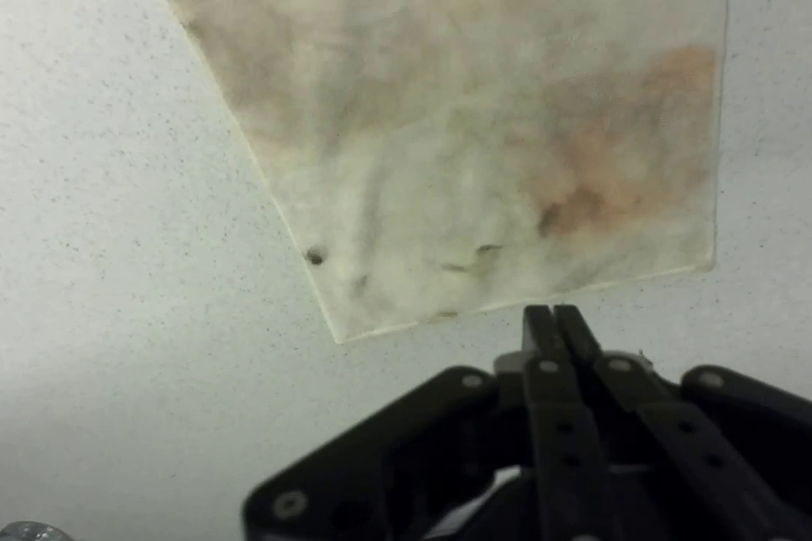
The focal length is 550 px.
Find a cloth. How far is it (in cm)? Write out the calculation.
Pixel: (445, 149)
Edges: (260, 171), (716, 171)
Apparent size = 716 − 260 = 456 px
True size ≈ 29.8 cm
Distance from the camera = focal length × true size / apparent size = 550 × 29.8 / 456 = 35.9 cm
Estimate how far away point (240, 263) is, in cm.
40.1
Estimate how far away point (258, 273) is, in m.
0.407
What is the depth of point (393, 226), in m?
0.384
